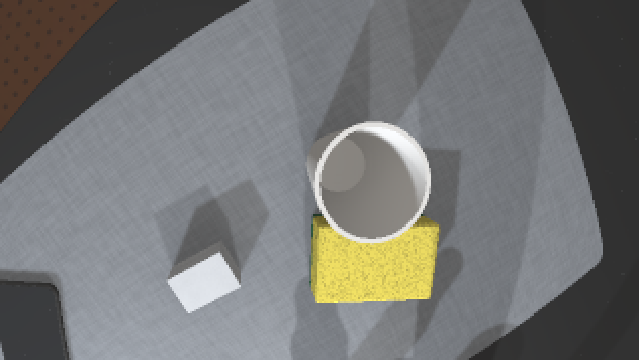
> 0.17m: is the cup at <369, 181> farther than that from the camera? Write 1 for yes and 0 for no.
1
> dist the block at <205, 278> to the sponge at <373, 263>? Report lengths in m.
The direct distance between the block at <205, 278> and the sponge at <373, 263> works out to 0.131m.
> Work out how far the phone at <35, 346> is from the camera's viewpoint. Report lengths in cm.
The range from the camera to the phone at <35, 346> is 31.2cm.
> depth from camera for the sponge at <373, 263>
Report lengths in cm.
The sponge at <373, 263> has a depth from the camera of 32.7cm.
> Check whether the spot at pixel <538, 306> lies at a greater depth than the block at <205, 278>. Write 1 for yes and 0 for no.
1
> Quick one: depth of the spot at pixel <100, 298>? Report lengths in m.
The spot at pixel <100, 298> has a depth from the camera of 0.327m.
